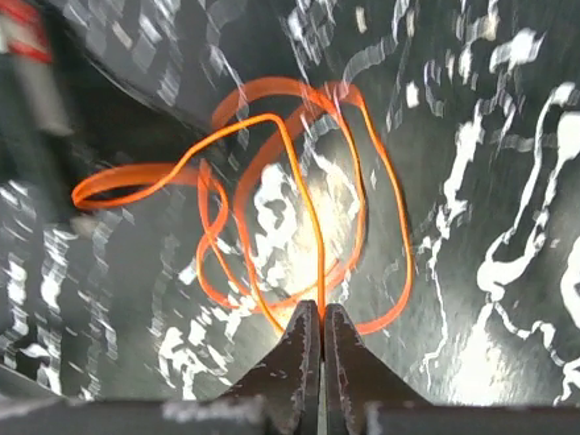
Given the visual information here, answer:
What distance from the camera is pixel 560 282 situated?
240 millimetres

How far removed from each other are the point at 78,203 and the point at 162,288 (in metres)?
0.114

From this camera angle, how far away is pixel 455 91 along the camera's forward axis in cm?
25.4

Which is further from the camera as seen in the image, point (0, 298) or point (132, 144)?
point (0, 298)

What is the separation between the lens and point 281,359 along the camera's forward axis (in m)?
0.100

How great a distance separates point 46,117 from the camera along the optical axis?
0.207m

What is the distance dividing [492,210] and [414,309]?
0.066 metres

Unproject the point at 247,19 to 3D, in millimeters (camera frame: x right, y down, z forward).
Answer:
(-23, -111, 297)

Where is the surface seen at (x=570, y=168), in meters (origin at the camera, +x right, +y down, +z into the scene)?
(0.132, -0.024, 0.235)

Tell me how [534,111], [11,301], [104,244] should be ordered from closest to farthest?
[534,111] → [104,244] → [11,301]

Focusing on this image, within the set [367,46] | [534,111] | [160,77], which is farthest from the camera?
[160,77]

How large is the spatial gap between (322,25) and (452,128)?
0.089 m

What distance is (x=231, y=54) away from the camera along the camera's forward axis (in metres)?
0.303

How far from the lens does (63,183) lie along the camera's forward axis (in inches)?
8.92

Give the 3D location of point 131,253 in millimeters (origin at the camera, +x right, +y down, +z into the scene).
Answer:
(-103, 24, 345)

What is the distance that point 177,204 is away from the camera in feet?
1.071

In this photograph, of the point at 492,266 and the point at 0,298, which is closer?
the point at 492,266

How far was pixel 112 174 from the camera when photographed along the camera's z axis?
0.822ft

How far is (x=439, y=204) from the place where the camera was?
0.261 metres

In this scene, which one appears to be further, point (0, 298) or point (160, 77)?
point (0, 298)

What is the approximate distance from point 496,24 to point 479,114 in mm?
42

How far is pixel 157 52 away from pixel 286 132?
3.89 inches

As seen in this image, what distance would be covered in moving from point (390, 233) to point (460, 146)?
0.057 m
